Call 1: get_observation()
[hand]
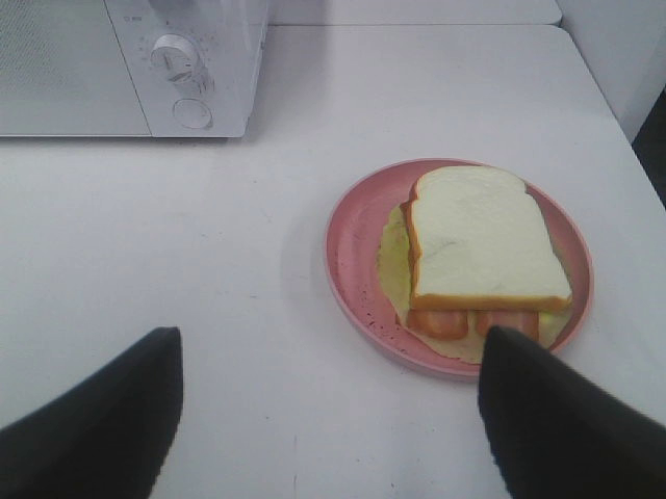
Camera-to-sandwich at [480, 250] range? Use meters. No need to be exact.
0.38 meters

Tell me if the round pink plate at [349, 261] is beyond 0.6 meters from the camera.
no

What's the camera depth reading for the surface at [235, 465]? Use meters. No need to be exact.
0.34 meters

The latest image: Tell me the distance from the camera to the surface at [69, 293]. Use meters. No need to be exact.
0.42 meters

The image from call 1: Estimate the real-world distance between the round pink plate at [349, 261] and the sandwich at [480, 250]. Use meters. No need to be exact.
0.11 meters

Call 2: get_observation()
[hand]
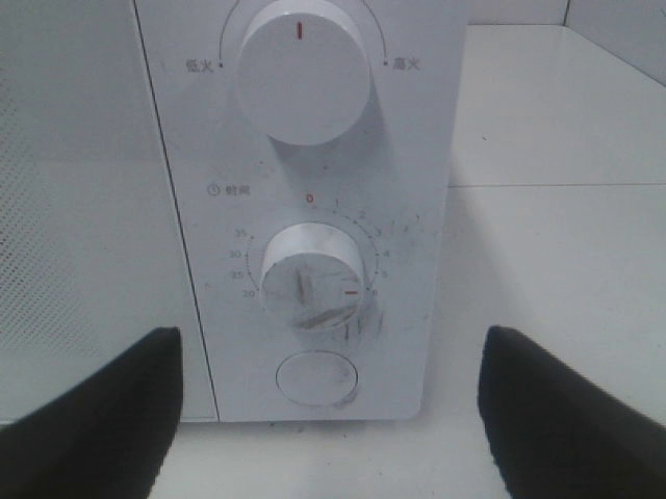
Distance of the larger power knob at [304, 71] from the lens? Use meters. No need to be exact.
0.14 meters

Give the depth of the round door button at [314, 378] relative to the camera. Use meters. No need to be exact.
0.23 meters

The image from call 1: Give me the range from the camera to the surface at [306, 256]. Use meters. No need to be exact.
0.45 meters

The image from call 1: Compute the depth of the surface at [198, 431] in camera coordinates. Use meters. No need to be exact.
0.35 meters

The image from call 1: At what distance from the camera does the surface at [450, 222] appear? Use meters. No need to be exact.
0.40 meters

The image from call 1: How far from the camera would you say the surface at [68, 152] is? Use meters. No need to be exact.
0.53 meters

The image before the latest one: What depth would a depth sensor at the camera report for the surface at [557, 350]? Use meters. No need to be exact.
0.36 meters

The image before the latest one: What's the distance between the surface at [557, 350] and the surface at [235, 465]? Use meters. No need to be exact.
0.23 meters

